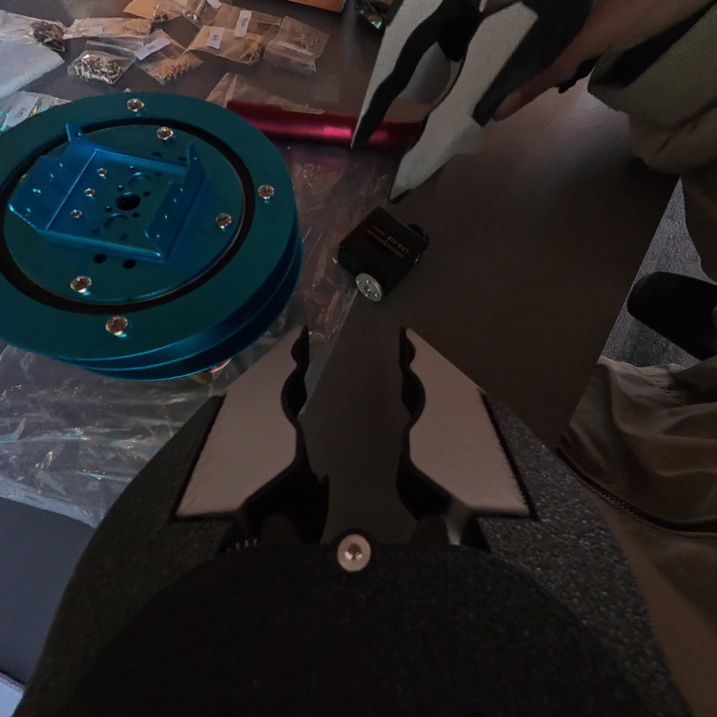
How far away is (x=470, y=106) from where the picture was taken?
6.13 inches

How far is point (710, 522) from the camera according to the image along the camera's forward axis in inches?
6.72

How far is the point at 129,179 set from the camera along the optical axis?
112 mm

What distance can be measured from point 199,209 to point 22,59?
0.277 metres

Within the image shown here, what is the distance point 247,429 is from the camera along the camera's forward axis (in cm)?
8.0

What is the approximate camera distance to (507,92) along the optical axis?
0.490ft

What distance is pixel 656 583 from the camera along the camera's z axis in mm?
167

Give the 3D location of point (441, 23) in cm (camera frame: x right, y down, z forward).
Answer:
(4.5, -18.2, 16.4)

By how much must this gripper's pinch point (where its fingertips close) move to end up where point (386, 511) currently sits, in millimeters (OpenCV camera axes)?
(14, 93, 2)

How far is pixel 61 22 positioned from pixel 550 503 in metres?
0.448

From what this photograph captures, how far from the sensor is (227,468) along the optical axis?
70 millimetres

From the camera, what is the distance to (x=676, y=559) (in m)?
0.170

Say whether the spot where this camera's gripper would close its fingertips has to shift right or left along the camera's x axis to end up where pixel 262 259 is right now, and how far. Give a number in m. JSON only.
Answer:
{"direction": "left", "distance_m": 0.035}

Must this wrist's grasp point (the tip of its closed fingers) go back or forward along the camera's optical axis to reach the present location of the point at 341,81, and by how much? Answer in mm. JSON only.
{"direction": "forward", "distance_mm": 98}

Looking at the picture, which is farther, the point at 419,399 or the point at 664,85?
the point at 664,85

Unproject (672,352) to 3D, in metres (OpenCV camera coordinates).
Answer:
(1.119, -0.022, 1.073)

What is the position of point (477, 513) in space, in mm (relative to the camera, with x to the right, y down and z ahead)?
(25, 32, 62)

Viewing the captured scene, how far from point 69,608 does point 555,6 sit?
245mm

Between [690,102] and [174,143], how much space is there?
0.295 meters

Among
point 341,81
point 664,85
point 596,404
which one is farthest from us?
point 596,404

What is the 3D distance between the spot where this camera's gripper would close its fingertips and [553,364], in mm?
129

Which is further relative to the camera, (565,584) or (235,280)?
(235,280)

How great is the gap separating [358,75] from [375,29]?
6.8 centimetres

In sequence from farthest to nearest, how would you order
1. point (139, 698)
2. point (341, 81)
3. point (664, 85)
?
point (341, 81) > point (664, 85) > point (139, 698)

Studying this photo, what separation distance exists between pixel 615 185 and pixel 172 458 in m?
0.341

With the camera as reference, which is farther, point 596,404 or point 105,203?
point 596,404

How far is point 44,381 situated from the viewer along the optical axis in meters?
0.160
